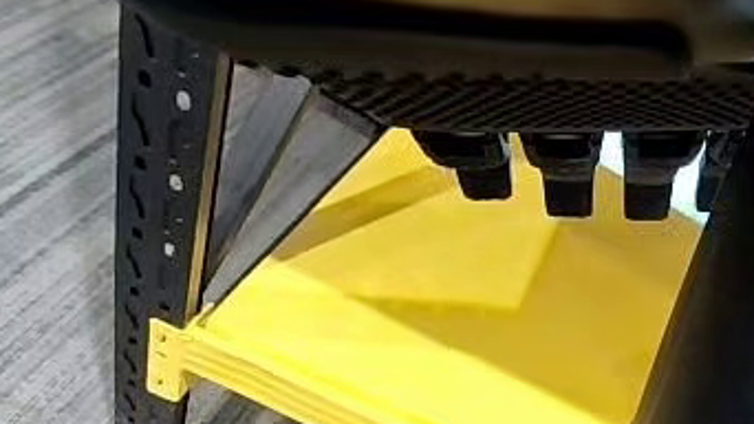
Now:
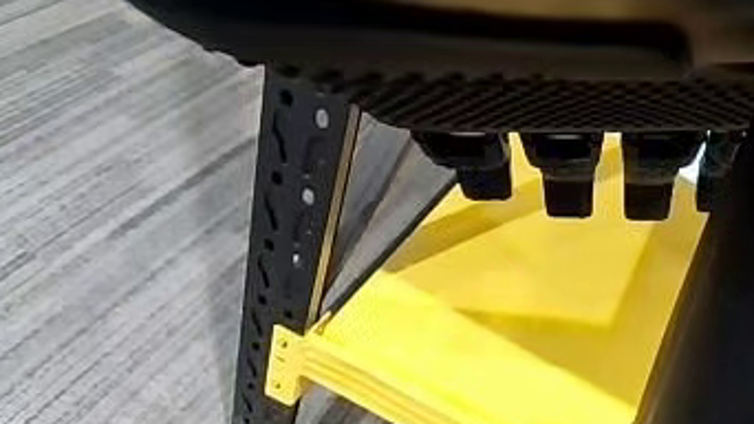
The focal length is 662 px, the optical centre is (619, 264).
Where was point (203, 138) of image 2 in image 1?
[78, 119]
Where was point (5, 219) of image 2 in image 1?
out of view
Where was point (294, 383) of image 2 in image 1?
[177, 378]
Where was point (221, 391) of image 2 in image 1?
[103, 390]
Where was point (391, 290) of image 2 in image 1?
[281, 278]
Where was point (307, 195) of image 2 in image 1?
[174, 181]
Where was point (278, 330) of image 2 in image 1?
[155, 323]
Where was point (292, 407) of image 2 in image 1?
[179, 403]
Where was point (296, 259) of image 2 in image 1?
[168, 248]
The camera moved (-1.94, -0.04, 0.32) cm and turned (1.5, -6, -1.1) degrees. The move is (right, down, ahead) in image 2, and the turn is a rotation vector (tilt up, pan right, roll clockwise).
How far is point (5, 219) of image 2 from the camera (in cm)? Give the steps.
Same point in image 1: out of view, so can't triangulate
Estimated depth ≈ 61.7 cm
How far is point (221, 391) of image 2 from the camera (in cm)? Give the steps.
Same point in image 1: (103, 390)
Lens distortion: small
Without the rotation = (103, 390) rotated by (-1.5, 6, 1.1) degrees = (202, 390)
Parallax in x = 202 - 221 = -19 px
Pixels from centre = 202 - 619 = -417 px
Depth = (focal length · move right - pixels from centre · move ahead) / parallax = (662 · (-1.94) - (-417) · 0.32) / (-19) = (-1284.28 - (-133.44)) / (-19) = -1150.84 / (-19) = 60.6 cm
